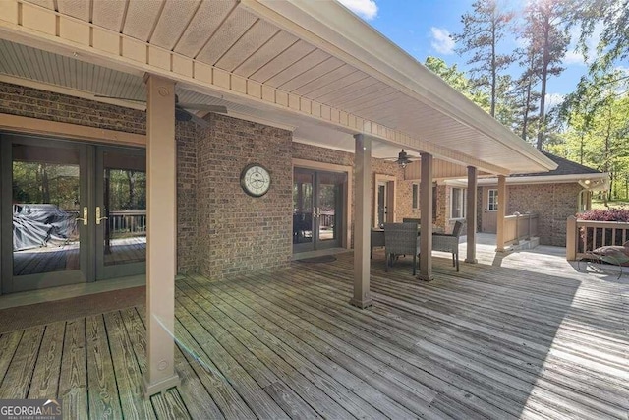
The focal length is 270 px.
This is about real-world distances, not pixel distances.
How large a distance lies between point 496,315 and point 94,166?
6.16 meters

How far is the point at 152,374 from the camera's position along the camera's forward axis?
1.98 metres

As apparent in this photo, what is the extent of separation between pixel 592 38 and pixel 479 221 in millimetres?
8113

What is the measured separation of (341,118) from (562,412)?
3166mm

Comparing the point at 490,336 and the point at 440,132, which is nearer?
the point at 490,336

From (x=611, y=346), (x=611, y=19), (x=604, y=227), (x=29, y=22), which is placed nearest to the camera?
(x=29, y=22)

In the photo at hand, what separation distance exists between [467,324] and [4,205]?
6.09m

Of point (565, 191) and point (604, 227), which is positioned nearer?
point (604, 227)

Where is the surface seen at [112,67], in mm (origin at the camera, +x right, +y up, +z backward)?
(-1392, 982, -1868)

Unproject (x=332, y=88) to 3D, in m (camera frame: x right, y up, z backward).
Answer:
(0.17, 1.16, -2.59)

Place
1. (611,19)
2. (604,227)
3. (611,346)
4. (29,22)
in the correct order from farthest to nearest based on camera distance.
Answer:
1. (611,19)
2. (604,227)
3. (611,346)
4. (29,22)

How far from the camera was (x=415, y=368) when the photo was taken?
2312 millimetres

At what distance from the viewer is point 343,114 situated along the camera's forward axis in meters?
3.28

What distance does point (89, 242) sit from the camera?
4.21m

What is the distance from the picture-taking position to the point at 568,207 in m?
9.87

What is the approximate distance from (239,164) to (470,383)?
4354mm

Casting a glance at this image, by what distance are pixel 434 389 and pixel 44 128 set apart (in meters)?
5.37

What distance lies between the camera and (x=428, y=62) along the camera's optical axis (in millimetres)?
15938

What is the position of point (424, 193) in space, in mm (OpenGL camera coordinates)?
(1973, 301, -4879)

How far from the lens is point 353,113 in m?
3.33

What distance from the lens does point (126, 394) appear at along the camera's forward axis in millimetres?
1947

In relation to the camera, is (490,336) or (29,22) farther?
(490,336)

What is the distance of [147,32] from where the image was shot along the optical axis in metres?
1.77
